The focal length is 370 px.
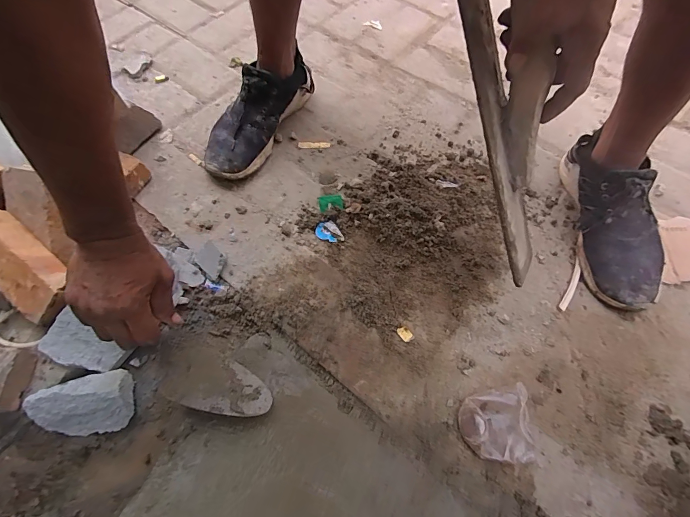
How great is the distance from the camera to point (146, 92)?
74.7cm

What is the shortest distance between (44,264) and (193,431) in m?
0.310

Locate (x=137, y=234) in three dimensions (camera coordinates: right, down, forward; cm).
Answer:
(-22.7, -2.6, 40.1)

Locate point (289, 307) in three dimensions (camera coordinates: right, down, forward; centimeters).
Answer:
(-8.2, 7.2, 54.3)

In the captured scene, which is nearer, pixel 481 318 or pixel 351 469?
pixel 351 469

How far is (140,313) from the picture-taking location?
39.2 cm

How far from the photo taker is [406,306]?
21.29 inches

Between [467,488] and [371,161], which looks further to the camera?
[371,161]

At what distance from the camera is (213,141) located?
0.645 metres

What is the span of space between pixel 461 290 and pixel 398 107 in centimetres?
39.5

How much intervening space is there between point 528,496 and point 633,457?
5.60 inches

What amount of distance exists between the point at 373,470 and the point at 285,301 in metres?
0.250

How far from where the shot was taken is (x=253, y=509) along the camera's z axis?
1.263 feet

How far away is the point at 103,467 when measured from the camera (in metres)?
0.461

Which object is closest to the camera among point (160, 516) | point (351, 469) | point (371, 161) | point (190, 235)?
point (160, 516)

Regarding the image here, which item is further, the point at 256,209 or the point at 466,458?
the point at 256,209

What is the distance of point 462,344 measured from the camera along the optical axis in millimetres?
516

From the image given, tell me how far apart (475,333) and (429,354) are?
0.075m

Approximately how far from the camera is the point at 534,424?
1.517 feet

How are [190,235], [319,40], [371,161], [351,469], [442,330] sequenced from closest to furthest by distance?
1. [351,469]
2. [442,330]
3. [190,235]
4. [371,161]
5. [319,40]

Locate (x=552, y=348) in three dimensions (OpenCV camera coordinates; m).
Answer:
(0.286, 0.124, 0.507)

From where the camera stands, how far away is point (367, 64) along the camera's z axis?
2.630 feet

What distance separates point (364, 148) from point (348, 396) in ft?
1.431
